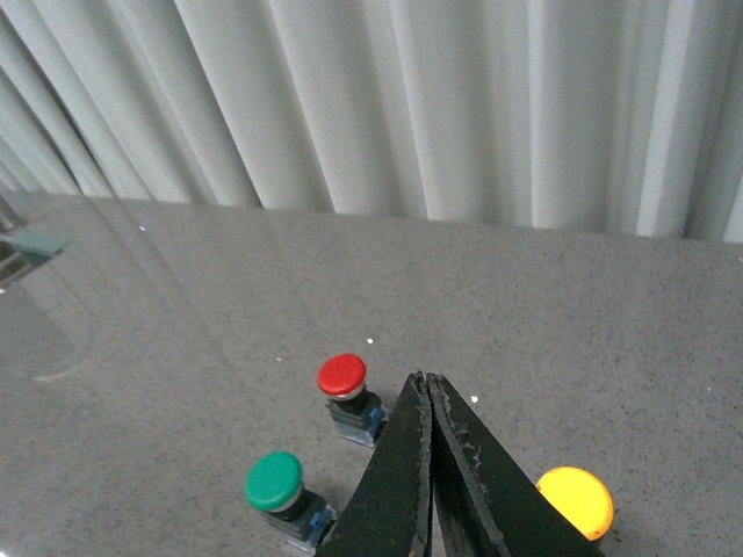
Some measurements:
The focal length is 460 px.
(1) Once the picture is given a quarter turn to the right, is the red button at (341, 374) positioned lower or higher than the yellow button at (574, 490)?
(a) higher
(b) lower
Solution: (a)
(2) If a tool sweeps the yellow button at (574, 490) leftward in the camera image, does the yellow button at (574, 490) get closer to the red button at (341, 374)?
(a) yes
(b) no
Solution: (a)
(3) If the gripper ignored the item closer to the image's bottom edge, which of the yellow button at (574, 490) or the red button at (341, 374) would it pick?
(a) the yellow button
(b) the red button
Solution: (b)
